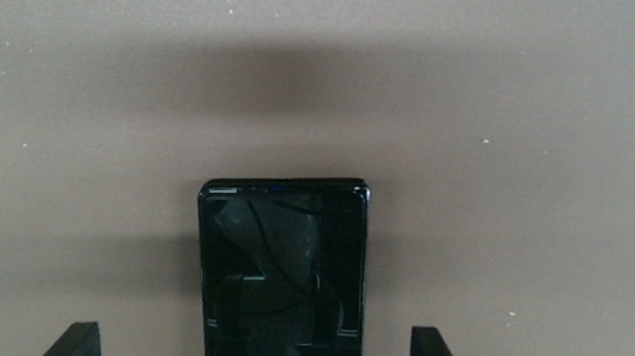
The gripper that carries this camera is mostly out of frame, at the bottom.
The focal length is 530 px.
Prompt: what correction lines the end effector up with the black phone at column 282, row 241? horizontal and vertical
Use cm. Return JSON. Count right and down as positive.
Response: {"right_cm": 0.6, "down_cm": -1.4}

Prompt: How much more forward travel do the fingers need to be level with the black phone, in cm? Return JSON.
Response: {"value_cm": 5.8}

